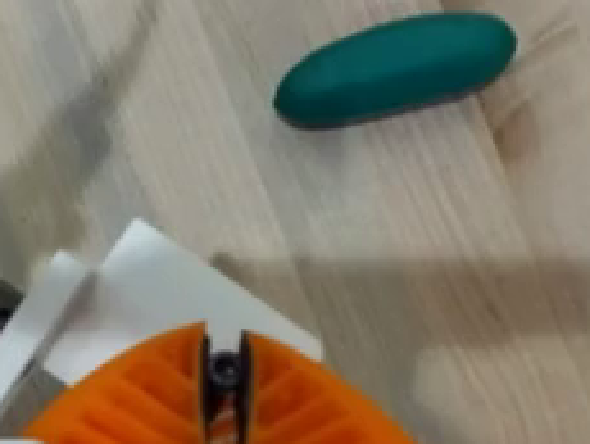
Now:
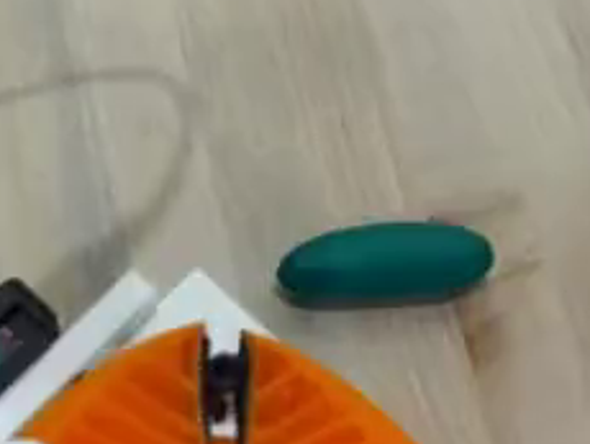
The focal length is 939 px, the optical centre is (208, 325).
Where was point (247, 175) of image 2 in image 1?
out of view
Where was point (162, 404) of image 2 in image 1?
on the gripper
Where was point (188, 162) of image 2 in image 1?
out of view
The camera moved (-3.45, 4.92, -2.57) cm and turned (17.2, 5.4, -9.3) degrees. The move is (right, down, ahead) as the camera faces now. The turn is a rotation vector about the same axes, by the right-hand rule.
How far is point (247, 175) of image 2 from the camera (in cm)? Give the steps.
Same point in image 1: out of view, so can't triangulate
Depth by eye ~ 43.5 cm
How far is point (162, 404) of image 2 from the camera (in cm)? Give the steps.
Same point in image 1: it moves with the camera, so can't triangulate
Depth by eye ~ 15.3 cm
